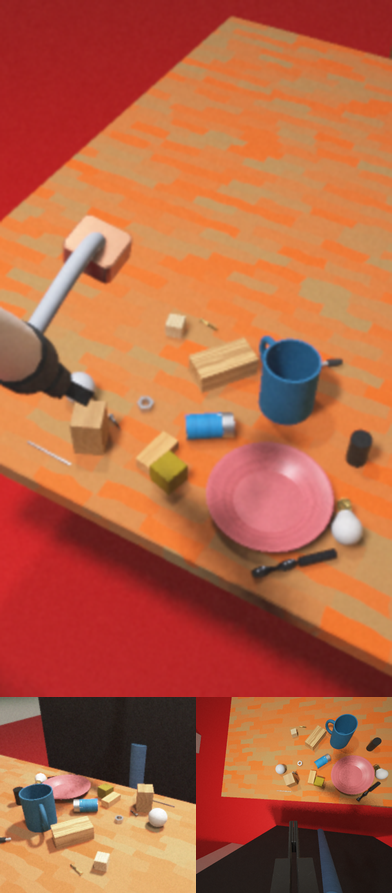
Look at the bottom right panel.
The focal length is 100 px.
viewer distance to the plate seen at (x=352, y=774) - 0.387 m.
the point at (x=290, y=788) ↔ the battery seen at (x=322, y=761) distance - 0.173 m.
depth reading for the ball seen at (x=280, y=769) - 0.412 m.
range to the nut seen at (x=299, y=762) - 0.433 m.
the block seen at (x=290, y=780) ↔ the nut seen at (x=299, y=762) distance - 0.107 m.
the plate seen at (x=352, y=774) distance from the ball seen at (x=280, y=769) - 0.291 m.
line length the point at (x=236, y=836) to the point at (x=385, y=772) - 1.754 m.
point-to-point distance the point at (x=373, y=865)–the point at (x=202, y=808) - 2.229 m.
